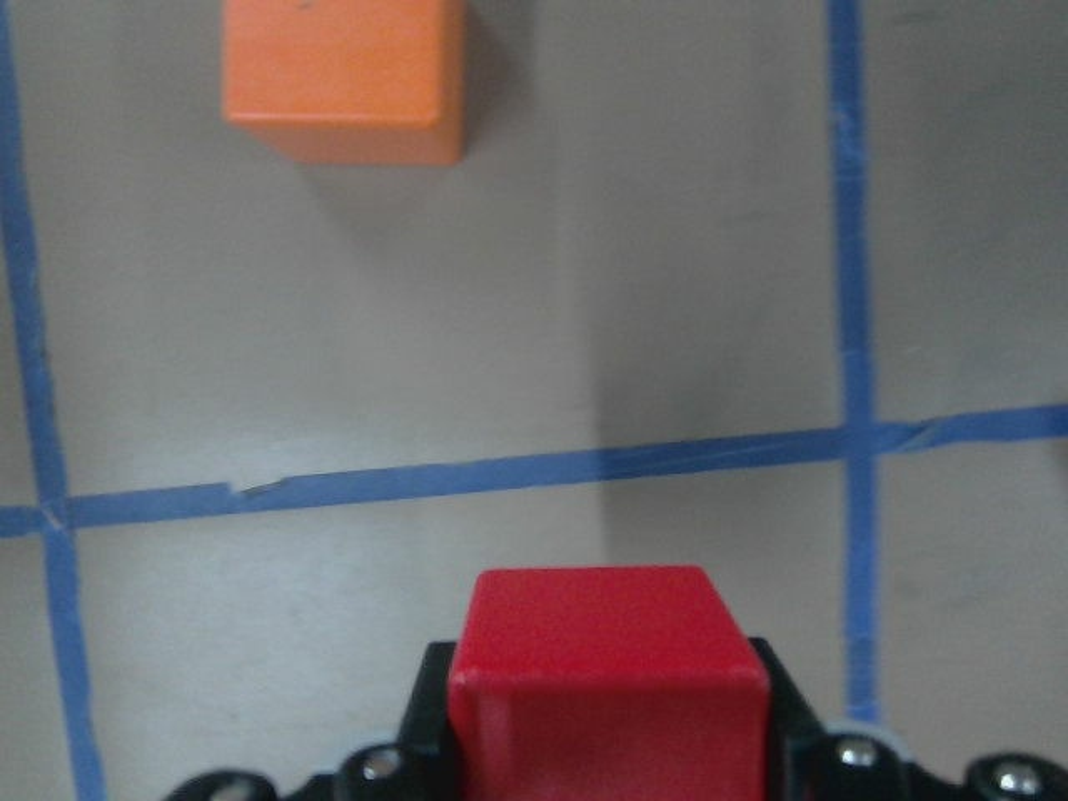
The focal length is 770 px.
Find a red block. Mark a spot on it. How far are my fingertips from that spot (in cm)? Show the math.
Where the fingertips would meet: at (596, 685), depth ≈ 16.0 cm
Red block: at (606, 683), depth ≈ 12.4 cm
Ahead = object depth − fingertip depth = 12.4 − 16.0 = -3.6 cm
Right of the fingertips ≈ -0.1 cm
Down from the fingertips ≈ -1.4 cm
Distance = √(ahead² + right² + down²) = √((-3.6)² + (-0.1)² + (-1.4)²) = 3.9 cm
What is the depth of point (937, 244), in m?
0.227
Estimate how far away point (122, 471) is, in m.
0.234
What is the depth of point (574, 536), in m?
0.236
